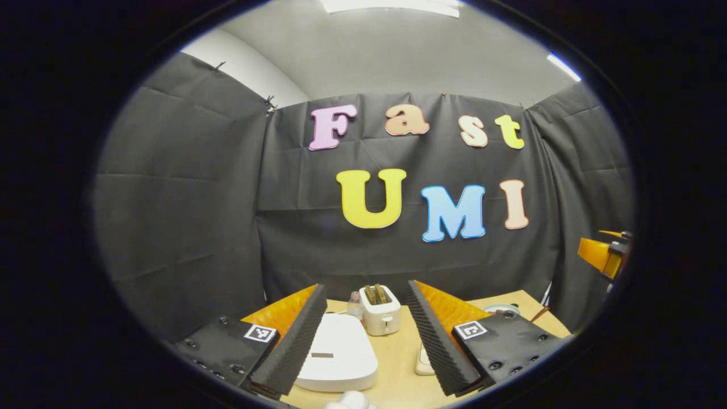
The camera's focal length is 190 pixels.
Query: I'm wondering how far the toaster at (381,311) is from the spot at pixel (462,199). Reply in plain English.
Result: Straight-line distance, the spot at pixel (462,199) to the toaster at (381,311): 28.6 in.
Query: The spot at pixel (280,153) nearer to the lens than the toaster at (381,311)?
Result: No.
Query: Straight-line distance, the spot at pixel (357,236) to the spot at pixel (374,92)? Reply in plain English.
Result: The 3D distance between the spot at pixel (357,236) and the spot at pixel (374,92) comes to 42.1 in.
Query: Could you estimate how far the spot at pixel (309,132) is from the camera? Reply in plain English.
Result: The estimated depth of the spot at pixel (309,132) from the camera is 40.7 in.
Query: What's the camera's distance to the spot at pixel (374,92)? Reply in plain English.
Result: Measured from the camera, the spot at pixel (374,92) is 40.3 in away.
